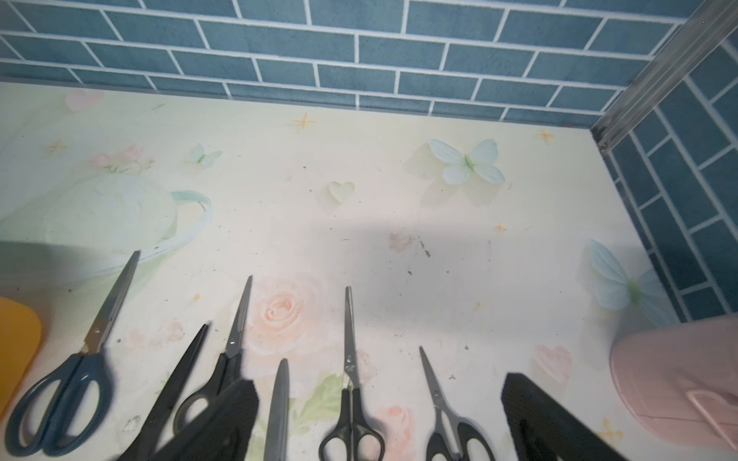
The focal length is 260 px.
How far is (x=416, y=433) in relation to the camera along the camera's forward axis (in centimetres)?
22.9

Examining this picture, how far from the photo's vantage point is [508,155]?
1.300 feet

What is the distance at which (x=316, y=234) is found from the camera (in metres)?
0.315

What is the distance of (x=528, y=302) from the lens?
11.42 inches

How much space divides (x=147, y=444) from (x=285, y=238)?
0.203 metres

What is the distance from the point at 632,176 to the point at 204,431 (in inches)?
22.70

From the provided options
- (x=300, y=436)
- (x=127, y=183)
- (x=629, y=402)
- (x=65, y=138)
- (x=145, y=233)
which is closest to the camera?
(x=300, y=436)

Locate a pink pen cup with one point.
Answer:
(678, 383)

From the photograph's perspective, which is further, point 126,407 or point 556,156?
point 556,156

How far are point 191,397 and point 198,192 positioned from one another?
0.223m

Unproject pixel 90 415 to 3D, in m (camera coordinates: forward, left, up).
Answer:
(0.223, 0.243, -0.143)

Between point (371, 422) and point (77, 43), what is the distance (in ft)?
2.221

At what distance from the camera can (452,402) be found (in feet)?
0.792

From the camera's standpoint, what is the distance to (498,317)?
0.921ft

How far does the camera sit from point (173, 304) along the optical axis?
269mm

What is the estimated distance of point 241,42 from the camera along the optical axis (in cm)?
38.1

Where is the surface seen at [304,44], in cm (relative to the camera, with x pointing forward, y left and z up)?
(37.3, 9.6, 25.9)

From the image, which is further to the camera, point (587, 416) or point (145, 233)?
point (145, 233)
